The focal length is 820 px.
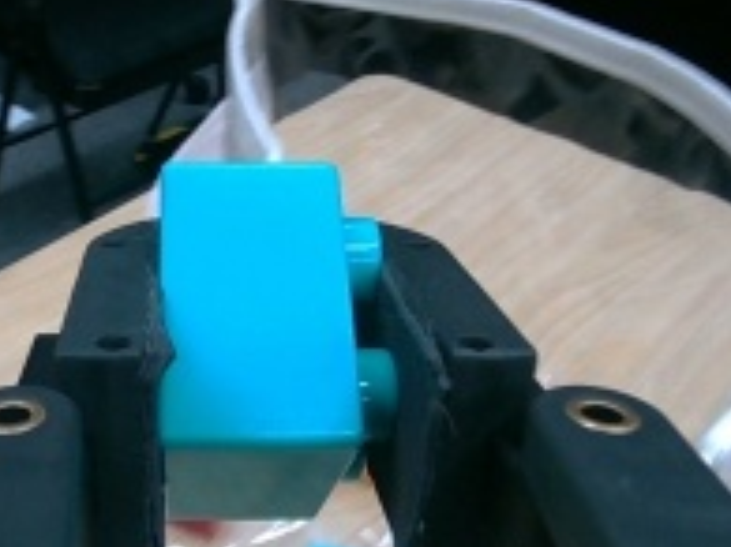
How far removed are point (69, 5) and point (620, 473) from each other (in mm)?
1408

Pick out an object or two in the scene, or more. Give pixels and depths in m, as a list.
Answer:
- cyan toy block (253,312): 0.101 m

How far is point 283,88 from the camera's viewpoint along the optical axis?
33.1cm

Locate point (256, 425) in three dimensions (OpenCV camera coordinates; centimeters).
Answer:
(-1.3, 1.8, 9.3)

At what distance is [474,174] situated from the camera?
58.3 centimetres

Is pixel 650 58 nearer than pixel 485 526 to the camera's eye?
No

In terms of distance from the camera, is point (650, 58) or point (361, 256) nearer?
point (361, 256)

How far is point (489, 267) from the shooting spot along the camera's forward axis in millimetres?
504

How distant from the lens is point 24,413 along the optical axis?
0.073m

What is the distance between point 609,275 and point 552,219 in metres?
0.058

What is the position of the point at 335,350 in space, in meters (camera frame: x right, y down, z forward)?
(-0.004, 0.009, 0.100)

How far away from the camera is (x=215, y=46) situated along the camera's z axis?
132.4 centimetres

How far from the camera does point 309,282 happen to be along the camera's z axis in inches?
4.13

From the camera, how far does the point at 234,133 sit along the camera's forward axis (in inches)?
10.09

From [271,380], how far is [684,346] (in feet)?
1.352

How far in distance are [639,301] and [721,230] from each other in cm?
10.2

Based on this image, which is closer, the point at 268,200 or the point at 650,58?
the point at 268,200

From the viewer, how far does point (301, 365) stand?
0.098 meters
